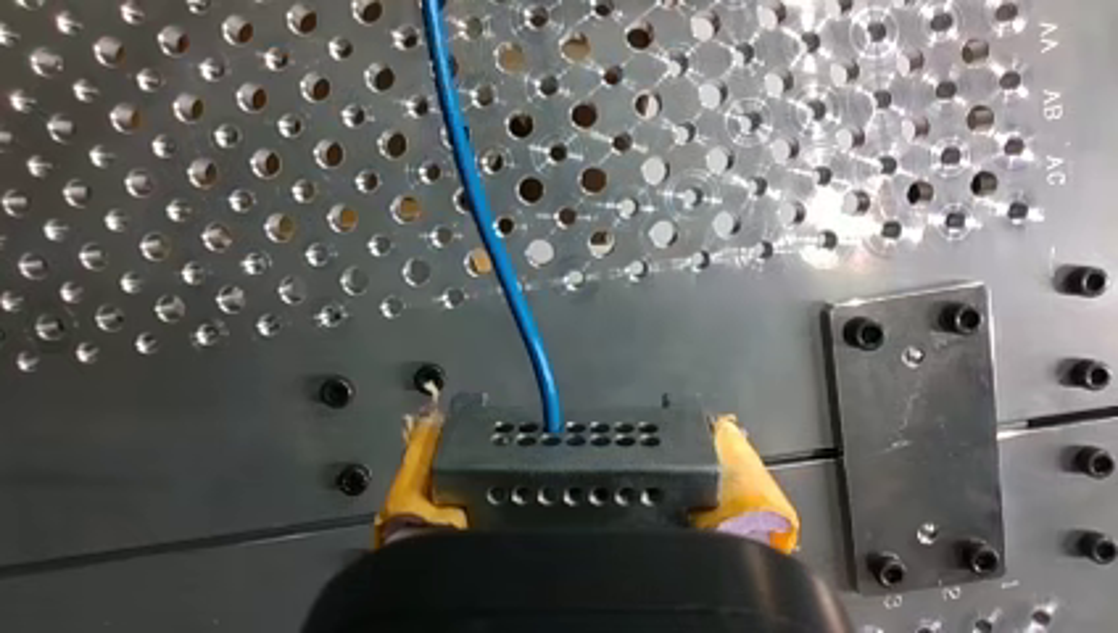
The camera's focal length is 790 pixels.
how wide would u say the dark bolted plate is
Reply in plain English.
Somewhere near 5.1cm.
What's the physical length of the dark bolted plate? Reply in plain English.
About 9.9cm, I think.
